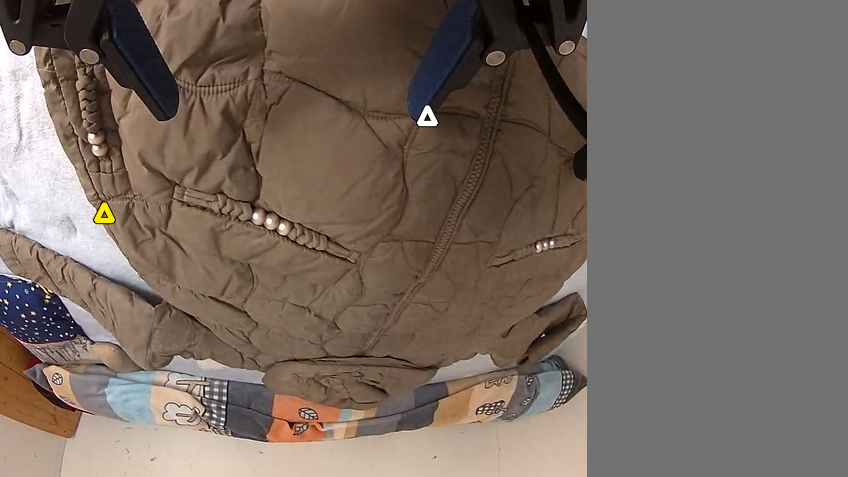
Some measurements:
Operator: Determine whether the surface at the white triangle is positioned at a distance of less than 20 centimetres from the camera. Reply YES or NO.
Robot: YES
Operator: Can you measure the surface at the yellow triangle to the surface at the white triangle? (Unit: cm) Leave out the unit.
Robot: 21.9
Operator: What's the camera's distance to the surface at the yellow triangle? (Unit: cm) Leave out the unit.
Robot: 19.0
